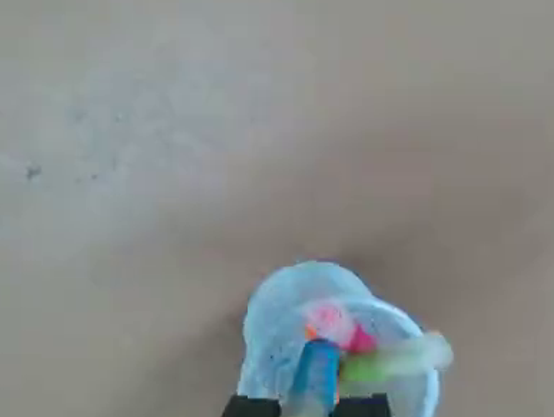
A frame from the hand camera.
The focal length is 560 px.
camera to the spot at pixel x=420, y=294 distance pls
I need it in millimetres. 333
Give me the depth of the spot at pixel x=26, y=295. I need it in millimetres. 317
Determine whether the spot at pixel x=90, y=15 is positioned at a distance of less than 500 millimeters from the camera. Yes.
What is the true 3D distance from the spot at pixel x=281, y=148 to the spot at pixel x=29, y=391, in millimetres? 198
